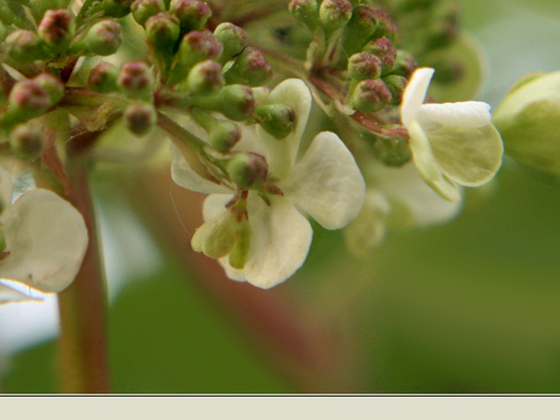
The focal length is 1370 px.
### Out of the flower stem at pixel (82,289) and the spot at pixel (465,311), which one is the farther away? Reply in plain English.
That's the spot at pixel (465,311).

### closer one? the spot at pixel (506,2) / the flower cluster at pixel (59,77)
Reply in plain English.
Pretty sure it's the flower cluster at pixel (59,77).

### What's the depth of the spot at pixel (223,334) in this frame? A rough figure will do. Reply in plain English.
It's about 121 mm away.

